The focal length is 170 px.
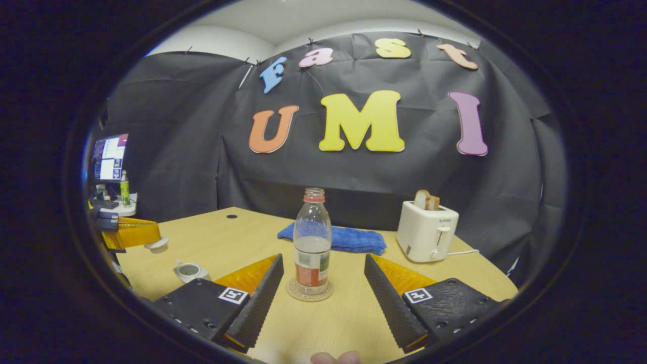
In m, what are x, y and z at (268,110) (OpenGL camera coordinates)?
(-0.374, 0.567, -0.920)

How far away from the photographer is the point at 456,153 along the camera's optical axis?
0.437 m

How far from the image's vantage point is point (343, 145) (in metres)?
0.671

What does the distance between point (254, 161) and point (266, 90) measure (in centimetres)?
66.3

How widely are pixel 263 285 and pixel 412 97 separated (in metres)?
0.807

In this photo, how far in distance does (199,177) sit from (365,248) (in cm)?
120.1

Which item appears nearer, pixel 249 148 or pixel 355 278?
pixel 355 278

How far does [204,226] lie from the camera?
52.7 cm

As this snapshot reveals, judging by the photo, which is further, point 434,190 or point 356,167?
point 356,167

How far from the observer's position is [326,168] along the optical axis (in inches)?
27.62

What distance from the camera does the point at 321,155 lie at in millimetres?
716

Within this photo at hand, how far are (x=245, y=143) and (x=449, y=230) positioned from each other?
1.159m

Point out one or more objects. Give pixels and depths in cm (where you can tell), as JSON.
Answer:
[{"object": "white toaster", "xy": [427, 230], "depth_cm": 33.5}, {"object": "water bottle", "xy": [312, 242]}, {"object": "teapot", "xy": [189, 272]}, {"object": "white lid", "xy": [156, 244]}, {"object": "folded blue cloth", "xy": [343, 238], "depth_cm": 51.2}, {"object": "round coaster", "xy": [309, 298], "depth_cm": 23.6}]

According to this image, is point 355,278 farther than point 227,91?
No

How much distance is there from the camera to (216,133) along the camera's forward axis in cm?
103.4

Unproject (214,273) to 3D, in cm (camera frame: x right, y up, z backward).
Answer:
(-25.4, -23.0, -25.7)

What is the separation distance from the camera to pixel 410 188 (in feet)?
1.816

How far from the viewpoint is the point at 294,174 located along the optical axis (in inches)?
30.23
